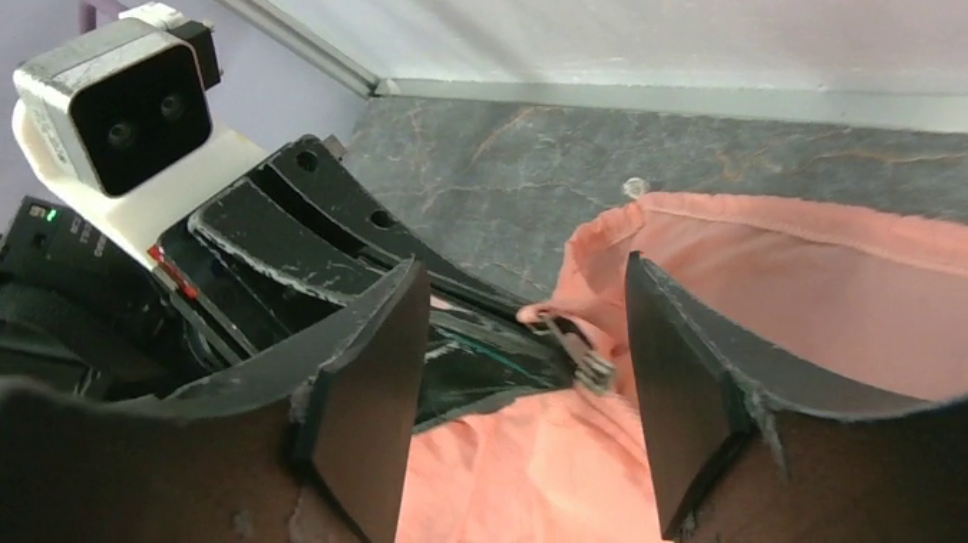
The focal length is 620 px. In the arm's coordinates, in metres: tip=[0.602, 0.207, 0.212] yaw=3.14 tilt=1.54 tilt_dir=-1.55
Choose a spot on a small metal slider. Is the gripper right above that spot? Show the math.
Small metal slider: at (592, 367)
Spot straight below the gripper: (799, 446)
Offset right in the image ~ -0.018 m
Offset up in the image ~ -0.002 m
Image right, in the arm's axes = (cos(yaw), sin(yaw)) = (cos(3.14), sin(3.14)) = (-1.000, 0.002)
Image up, in the arm's axes = (-sin(yaw), cos(yaw)) = (-0.002, -1.000)
Move = offset right * image right + offset up * image up = -0.018 * (-1.000, 0.002) + (-0.002) * (-0.002, -1.000) = (0.018, 0.002) m
Target = tip + move = (0.602, 0.207) + (0.018, 0.002) = (0.620, 0.209) m
Length of the move = sqrt(0.018**2 + 0.002**2) = 0.018 m
Lined up (within 0.02 m)? 0.018 < 0.02, so yes
